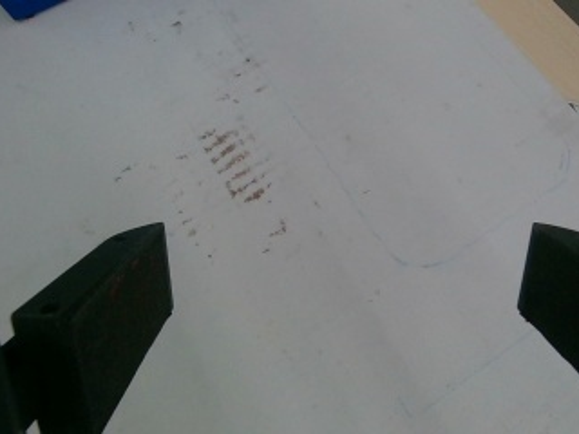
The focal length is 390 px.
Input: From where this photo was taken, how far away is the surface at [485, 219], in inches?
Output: 11.5 in
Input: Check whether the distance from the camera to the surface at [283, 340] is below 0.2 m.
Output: Nope
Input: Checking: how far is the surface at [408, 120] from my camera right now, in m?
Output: 0.320 m
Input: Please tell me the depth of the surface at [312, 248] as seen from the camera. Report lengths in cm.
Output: 29.1 cm
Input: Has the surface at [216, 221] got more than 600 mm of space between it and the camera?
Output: Nope
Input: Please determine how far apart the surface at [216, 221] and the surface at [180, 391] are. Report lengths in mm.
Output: 120 mm
